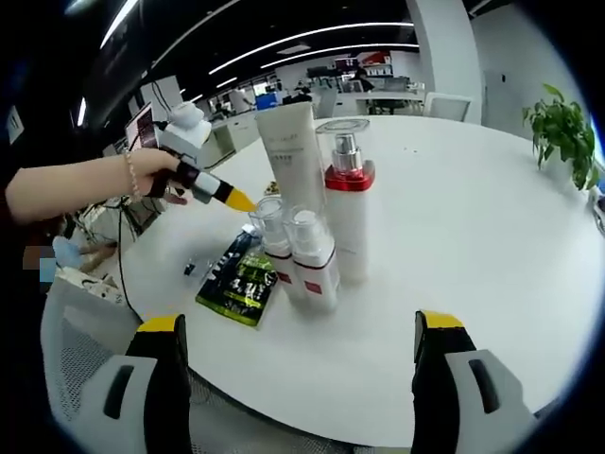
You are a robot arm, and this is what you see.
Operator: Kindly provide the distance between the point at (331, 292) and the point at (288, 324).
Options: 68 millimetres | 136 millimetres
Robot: 68 millimetres
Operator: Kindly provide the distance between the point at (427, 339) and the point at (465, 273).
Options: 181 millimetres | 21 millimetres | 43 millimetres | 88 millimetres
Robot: 181 millimetres
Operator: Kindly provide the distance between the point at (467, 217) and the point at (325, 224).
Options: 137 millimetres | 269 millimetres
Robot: 269 millimetres
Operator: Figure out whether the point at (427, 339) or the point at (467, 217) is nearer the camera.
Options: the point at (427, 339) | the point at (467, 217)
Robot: the point at (427, 339)
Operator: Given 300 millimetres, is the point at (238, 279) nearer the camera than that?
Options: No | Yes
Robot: Yes
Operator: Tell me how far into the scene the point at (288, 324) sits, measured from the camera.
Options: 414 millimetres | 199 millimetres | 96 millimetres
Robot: 199 millimetres
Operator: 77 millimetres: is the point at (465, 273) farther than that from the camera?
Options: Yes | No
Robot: Yes
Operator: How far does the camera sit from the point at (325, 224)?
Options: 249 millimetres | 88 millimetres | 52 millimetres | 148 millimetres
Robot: 148 millimetres
